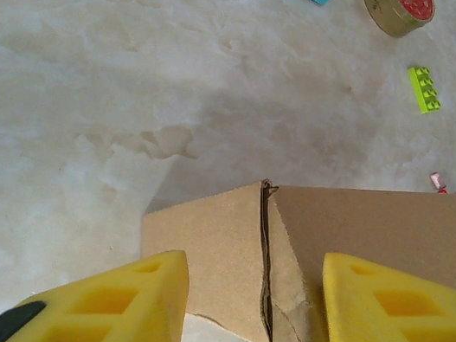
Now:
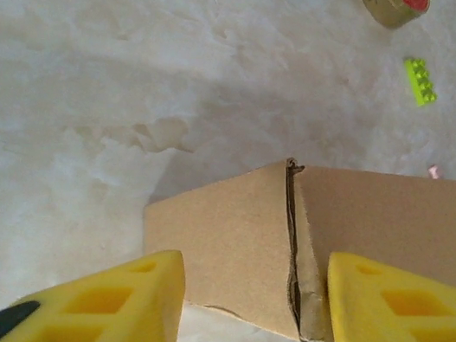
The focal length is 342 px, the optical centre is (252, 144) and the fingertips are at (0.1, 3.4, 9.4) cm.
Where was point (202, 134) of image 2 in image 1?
[206, 141]
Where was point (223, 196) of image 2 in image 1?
[209, 212]
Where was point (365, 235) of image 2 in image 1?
[348, 244]
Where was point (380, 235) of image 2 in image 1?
[365, 245]
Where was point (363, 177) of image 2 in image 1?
[341, 193]
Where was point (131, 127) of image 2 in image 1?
[138, 135]
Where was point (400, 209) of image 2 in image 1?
[383, 221]
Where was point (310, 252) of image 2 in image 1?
[292, 263]
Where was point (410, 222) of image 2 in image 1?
[394, 232]
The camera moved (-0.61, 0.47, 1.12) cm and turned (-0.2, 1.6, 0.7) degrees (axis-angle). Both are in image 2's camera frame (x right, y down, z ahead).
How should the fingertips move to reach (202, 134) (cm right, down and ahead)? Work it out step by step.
Same point in image 1: (206, 141)
Lens distortion: small
Corrected for the turn = (206, 141) rotated by (0.2, -1.6, -0.7) degrees = (196, 140)
Shift in x = 196 − 202 = -6 px, too small to triangulate
Estimated depth ≈ 26.1 cm
Right of the camera = (x − centre x) × depth ÷ focal length = (202 − 252) × 26.1 ÷ 342 = -3.8 cm
Down from the camera = (y − centre y) × depth ÷ focal length = (134 − 144) × 26.1 ÷ 342 = -0.8 cm
Offset = (right, down, depth) − fingertips = (-3.8, -0.8, 26.1) − (0.1, 3.4, 9.4) = (-3.9, -4.2, 16.7) cm
Between the fingers? no
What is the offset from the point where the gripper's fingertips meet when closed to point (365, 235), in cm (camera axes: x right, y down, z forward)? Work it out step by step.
Same point in image 1: (348, 244)
Lens distortion: small
Corrected for the turn = (348, 244) rotated by (0.2, -1.6, -0.7) degrees = (339, 241)
Shift in x = 339 − 365 = -26 px
Pixels from centre = 339 − 252 = 87 px
Depth = (focal length × move right − pixels from centre × move ahead) ÷ shift = (342 × (-0.61) − 87 × 1.12) ÷ (-26) = (-208.62 − 97.44) ÷ (-26) = -306.06 ÷ (-26) = 11.8 cm
Right of the camera = (x − centre x) × depth ÷ focal length = (365 − 252) × 11.8 ÷ 342 = 3.9 cm
Down from the camera = (y − centre y) × depth ÷ focal length = (235 − 144) × 11.8 ÷ 342 = 3.1 cm
Offset = (right, down, depth) − fingertips = (3.9, 3.1, 11.8) − (0.1, 3.4, 9.4) = (3.8, -0.3, 2.4) cm
Between the fingers? no
